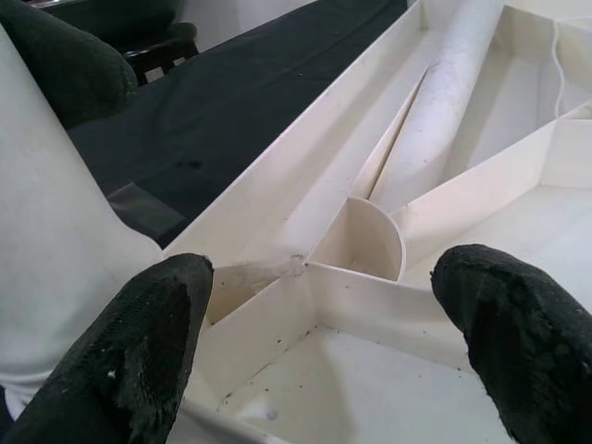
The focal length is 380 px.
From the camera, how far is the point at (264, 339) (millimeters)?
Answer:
Maybe 135 millimeters.
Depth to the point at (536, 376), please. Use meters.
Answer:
Its depth is about 0.064 meters.
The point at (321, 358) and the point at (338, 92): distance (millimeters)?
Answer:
Around 171 millimeters.
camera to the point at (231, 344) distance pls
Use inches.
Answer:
Maybe 4.9 inches.
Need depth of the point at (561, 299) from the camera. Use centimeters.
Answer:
It's roughly 6.7 centimeters from the lens.
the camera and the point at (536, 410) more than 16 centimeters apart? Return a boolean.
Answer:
False
